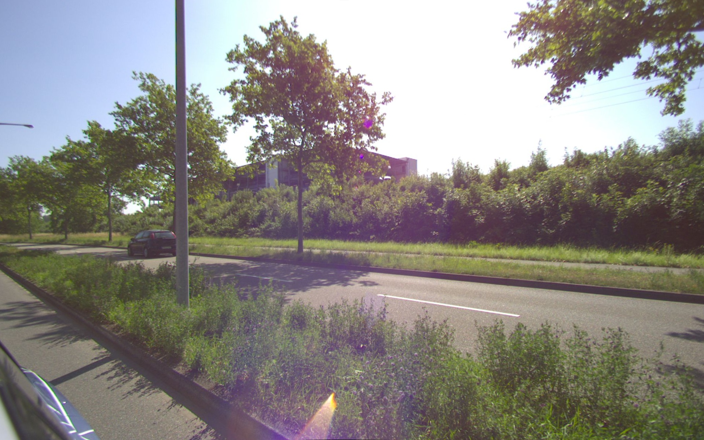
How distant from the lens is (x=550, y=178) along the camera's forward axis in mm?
21424

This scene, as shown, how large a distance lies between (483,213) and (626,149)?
29.9ft

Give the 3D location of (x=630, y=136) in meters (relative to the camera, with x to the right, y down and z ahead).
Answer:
(17.43, -4.93, 22.45)

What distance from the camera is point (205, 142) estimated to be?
88.1 ft

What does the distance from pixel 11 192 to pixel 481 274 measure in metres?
68.0

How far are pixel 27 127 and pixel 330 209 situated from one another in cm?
2622

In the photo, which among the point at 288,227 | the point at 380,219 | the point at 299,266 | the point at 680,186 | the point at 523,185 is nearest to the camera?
the point at 299,266

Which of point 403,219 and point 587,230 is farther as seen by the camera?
point 403,219

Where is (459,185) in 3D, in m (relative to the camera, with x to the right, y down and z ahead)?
(8.83, -2.51, 28.54)

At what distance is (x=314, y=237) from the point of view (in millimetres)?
31925

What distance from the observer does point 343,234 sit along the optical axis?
98.1 ft

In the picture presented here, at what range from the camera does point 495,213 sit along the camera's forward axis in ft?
72.6

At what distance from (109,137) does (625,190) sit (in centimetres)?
3187

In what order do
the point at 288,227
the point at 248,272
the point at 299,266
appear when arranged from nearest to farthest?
the point at 248,272 → the point at 299,266 → the point at 288,227

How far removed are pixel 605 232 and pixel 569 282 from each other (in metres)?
12.9

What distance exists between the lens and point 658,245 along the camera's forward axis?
52.8 ft

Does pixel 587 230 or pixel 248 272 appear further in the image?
pixel 587 230

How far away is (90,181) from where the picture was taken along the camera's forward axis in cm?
3461

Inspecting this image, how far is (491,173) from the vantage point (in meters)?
27.4

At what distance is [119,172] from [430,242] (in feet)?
71.4

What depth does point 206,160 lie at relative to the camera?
26.3 meters

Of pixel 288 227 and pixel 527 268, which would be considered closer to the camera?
pixel 527 268

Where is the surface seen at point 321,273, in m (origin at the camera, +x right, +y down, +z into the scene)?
(-0.82, 1.72, 11.87)
